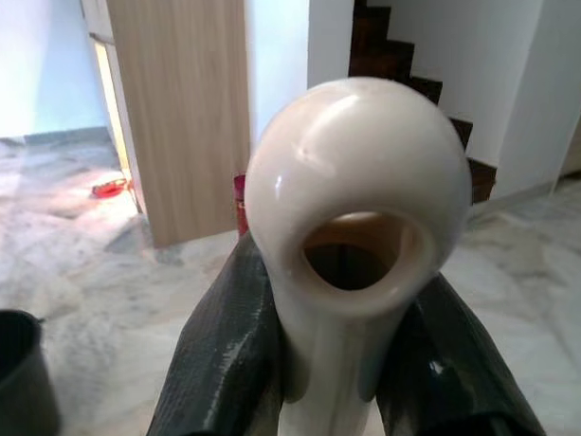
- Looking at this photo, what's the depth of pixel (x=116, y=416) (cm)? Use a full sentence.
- Pixel (x=116, y=416) has a depth from the camera of 91.4 centimetres.
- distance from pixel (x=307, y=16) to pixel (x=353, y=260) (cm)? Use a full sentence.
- The vector from pixel (x=307, y=16) to pixel (x=353, y=260) has a length of 109.8 centimetres.
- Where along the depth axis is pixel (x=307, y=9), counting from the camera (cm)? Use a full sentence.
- Pixel (x=307, y=9) sits 101.1 centimetres from the camera.
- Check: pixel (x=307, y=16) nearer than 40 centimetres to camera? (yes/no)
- no
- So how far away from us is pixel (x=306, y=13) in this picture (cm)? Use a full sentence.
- In camera coordinates, pixel (x=306, y=13) has a depth of 101.5 centimetres.
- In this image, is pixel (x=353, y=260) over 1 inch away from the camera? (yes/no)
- yes
